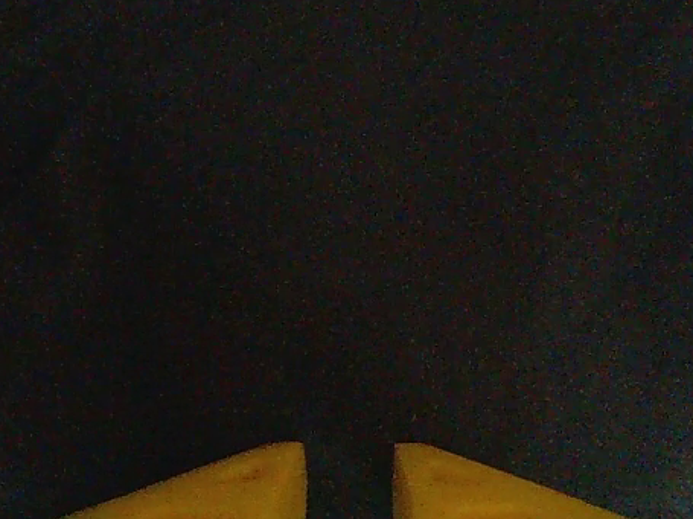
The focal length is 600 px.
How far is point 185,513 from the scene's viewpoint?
0.233 ft

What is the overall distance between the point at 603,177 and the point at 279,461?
2.69 inches

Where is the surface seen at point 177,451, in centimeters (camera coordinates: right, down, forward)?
(-2.7, 3.0, 9.4)

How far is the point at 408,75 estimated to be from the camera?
0.089 meters

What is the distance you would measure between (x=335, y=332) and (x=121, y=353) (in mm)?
33

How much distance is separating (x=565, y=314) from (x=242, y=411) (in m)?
0.056

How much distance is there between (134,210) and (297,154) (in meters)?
0.025

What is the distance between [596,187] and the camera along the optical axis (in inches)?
3.93

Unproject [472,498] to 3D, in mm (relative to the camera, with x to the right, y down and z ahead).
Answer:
(15, 29, 73)

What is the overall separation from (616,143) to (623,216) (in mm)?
12

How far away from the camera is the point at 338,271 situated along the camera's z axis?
0.094m

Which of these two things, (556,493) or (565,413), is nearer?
(556,493)

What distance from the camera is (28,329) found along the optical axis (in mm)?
86

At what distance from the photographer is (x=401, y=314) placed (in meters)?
0.097

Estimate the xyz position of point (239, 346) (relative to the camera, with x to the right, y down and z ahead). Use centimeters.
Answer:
(-1.7, 1.3, 9.3)

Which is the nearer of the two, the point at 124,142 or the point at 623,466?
the point at 124,142

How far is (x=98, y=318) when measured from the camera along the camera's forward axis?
0.290ft

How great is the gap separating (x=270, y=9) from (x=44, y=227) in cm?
4.4

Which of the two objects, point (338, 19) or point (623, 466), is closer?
point (338, 19)

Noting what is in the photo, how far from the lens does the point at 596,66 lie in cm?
9.3

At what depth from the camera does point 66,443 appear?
0.298 ft
